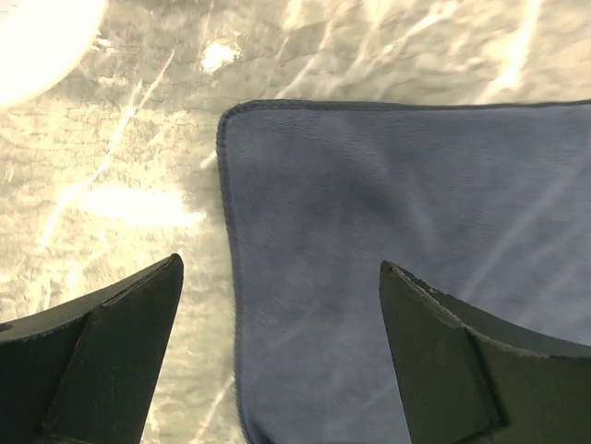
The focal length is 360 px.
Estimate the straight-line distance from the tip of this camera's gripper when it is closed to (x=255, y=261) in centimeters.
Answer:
7.3

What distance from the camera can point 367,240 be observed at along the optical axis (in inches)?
8.79

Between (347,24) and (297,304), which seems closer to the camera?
(347,24)

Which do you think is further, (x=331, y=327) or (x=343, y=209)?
(x=331, y=327)

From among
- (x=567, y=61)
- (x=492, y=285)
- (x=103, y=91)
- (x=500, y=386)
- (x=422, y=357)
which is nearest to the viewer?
(x=500, y=386)

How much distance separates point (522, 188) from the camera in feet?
0.73

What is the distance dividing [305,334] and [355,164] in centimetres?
11.8

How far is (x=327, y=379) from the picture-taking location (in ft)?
0.86

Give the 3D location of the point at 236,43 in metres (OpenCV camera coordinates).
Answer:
(-0.028, -0.088, 0.175)

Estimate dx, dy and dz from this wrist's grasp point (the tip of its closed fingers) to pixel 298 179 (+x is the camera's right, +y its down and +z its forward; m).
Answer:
(0.008, -0.043, 0.055)

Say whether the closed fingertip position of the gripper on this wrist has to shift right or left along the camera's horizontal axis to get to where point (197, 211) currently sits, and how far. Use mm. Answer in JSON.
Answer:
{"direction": "left", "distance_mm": 49}

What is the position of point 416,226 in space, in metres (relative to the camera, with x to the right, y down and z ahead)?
(0.076, 0.001, 0.224)

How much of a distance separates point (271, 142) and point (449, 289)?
0.507ft

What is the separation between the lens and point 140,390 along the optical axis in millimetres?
111

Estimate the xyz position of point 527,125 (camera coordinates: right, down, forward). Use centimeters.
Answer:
(13.6, -5.8, 20.9)

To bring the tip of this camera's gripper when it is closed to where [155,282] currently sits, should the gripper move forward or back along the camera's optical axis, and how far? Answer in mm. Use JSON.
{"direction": "back", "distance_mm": 27}

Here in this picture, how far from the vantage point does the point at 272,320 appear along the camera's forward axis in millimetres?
237

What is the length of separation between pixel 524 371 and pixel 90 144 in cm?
20.1

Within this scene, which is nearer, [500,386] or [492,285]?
[500,386]

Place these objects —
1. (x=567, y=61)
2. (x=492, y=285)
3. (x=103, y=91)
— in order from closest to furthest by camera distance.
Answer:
(x=103, y=91), (x=567, y=61), (x=492, y=285)

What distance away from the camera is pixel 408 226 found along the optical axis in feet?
0.73

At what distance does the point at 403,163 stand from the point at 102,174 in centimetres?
16.5

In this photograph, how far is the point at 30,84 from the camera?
0.561ft

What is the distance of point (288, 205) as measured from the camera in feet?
0.69

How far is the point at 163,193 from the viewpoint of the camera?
0.20 m

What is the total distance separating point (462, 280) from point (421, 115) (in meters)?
0.12

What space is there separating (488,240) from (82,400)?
23.4cm
